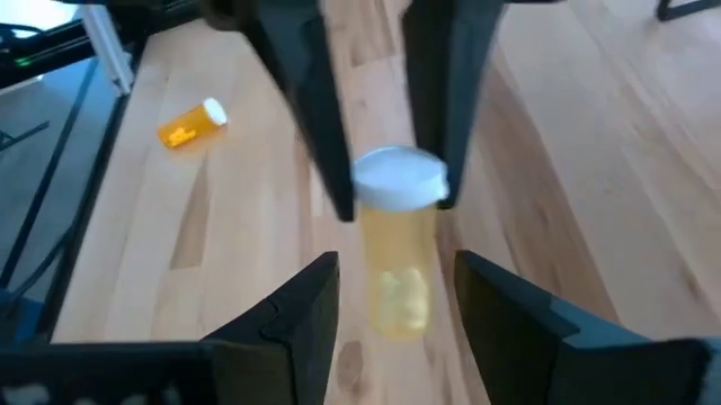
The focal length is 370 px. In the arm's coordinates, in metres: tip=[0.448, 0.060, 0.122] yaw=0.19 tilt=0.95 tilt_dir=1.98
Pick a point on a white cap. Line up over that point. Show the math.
White cap: at (400, 178)
Where the gripper would land: (403, 264)
Gap right in the picture ~ 0.004 m
Gap up in the picture ~ 0.017 m
Picture right, in the arm's axes = (cos(yaw), sin(yaw)) = (cos(0.19), sin(0.19)) = (0.982, 0.189)
Picture up, in the arm's axes = (-sin(yaw), cos(yaw)) = (-0.189, 0.982)
Move = gap right * picture right + gap up * picture up = 0.004 * (0.982, 0.189) + 0.017 * (-0.189, 0.982) = (0.001, 0.017) m
Target = tip + move = (0.448, 0.060) + (0.001, 0.017) = (0.449, 0.077) m
Length of the move = sqrt(0.001**2 + 0.017**2) = 0.017 m
Lined up before moving (within 0.02 m)? 0.017 < 0.02, so yes
